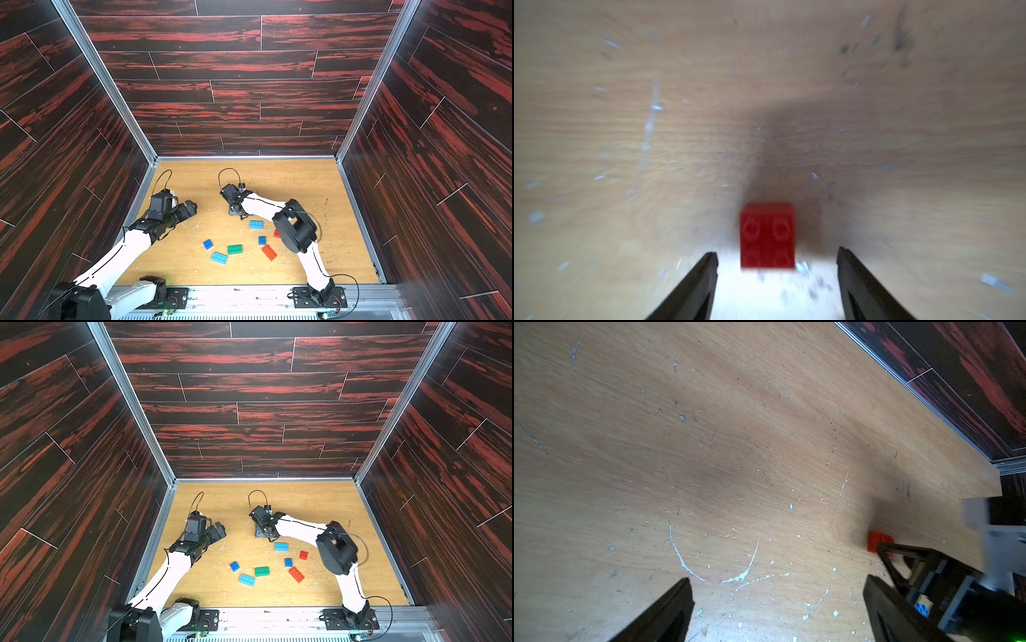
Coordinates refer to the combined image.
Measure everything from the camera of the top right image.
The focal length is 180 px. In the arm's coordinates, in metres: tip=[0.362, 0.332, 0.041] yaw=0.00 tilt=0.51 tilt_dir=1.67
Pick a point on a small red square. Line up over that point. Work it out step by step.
Small red square: at (767, 235)
Going straight down, the gripper lands at: (774, 257)
Error right in the picture ≈ -0.004 m
Error up in the picture ≈ 0.011 m
Picture right, in the arm's axes = (cos(yaw), sin(yaw)) = (cos(0.00), sin(0.00)) = (1.000, 0.000)
Picture up, in the arm's axes = (-sin(yaw), cos(yaw)) = (0.000, 1.000)
Move = error right × picture right + error up × picture up = -0.004 × (1.000, 0.000) + 0.011 × (0.000, 1.000) = (-0.004, 0.011) m
New position = tip + move = (0.362, 0.332) + (-0.004, 0.011) = (0.358, 0.343) m
Distance to move = √((-0.004)² + 0.011²) = 0.012 m
Lined up already (within 0.02 m)? 0.012 < 0.02, so yes
